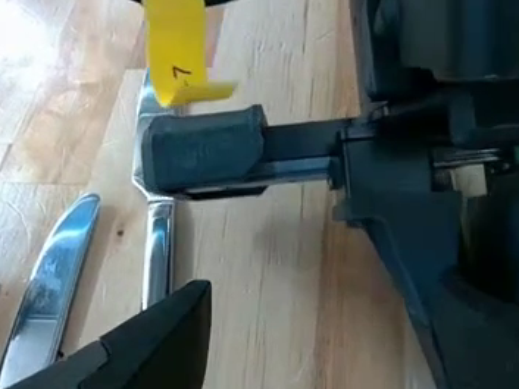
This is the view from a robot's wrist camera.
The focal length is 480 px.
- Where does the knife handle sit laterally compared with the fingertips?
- 5.9 cm left
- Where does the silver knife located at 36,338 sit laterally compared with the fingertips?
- 9.9 cm left
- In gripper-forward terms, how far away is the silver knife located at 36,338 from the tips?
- 4.8 cm
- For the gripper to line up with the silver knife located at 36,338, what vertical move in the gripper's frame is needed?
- 4.3 cm down
